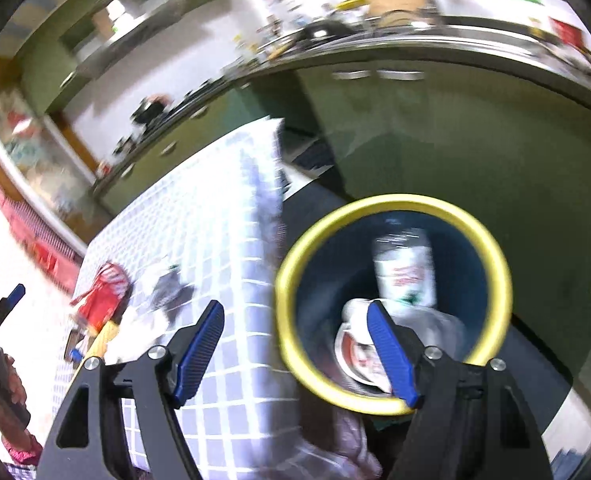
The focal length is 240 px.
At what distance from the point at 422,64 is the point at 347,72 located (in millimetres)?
244

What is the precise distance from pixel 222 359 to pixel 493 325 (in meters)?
0.215

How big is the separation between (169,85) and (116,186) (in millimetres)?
973

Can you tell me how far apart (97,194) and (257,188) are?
1675 mm

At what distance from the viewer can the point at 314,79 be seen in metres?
0.691

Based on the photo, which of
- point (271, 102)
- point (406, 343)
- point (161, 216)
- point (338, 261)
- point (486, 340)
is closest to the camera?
point (406, 343)

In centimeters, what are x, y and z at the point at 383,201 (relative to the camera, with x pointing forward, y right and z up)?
(25.9, 10.0, 4.4)

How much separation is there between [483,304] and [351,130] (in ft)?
2.407

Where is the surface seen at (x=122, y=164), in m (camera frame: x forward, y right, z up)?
(1.300, -1.191, 0.526)

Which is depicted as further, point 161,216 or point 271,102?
point 271,102

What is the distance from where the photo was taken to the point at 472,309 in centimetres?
17.8

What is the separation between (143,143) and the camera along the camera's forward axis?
4.289 feet

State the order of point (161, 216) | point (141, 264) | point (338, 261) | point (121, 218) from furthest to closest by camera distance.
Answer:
1. point (121, 218)
2. point (161, 216)
3. point (141, 264)
4. point (338, 261)

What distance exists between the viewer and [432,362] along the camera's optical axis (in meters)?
0.067

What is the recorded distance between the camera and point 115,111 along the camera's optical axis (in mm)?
1413

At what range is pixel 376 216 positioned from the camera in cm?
26.9

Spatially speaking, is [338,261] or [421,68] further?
[421,68]

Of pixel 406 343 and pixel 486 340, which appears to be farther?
pixel 486 340

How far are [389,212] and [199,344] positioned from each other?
0.240m

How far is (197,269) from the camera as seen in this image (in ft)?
0.826

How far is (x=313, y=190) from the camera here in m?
1.445

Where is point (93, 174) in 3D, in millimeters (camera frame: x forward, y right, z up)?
(1391, -1627, 534)

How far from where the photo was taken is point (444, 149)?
453 mm
